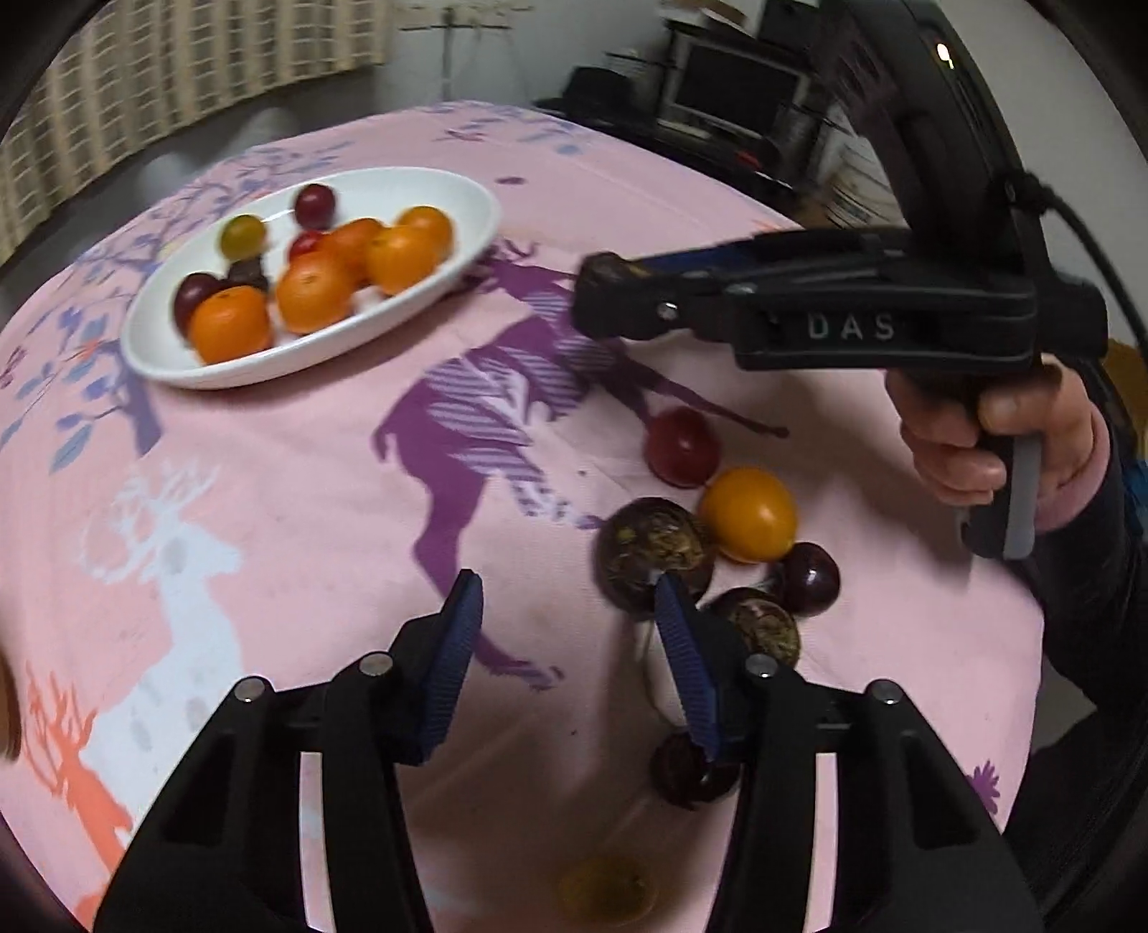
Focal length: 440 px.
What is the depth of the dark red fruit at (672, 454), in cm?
17.1
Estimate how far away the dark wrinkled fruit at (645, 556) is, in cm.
14.7
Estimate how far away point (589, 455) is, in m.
0.181
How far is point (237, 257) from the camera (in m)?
0.222
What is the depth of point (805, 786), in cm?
4.3
